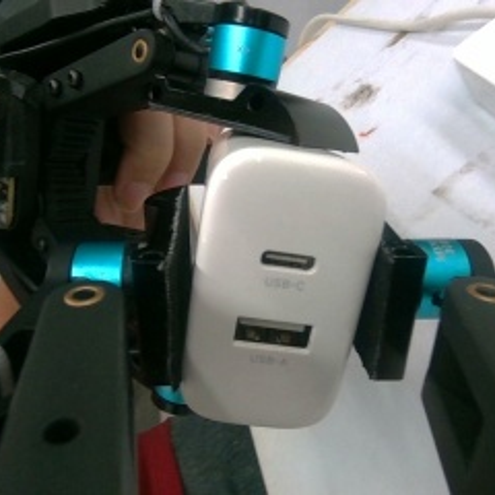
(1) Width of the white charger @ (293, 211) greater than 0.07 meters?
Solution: No.
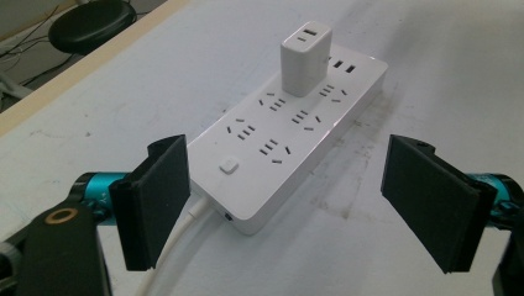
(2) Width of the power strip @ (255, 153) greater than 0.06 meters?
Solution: Yes.
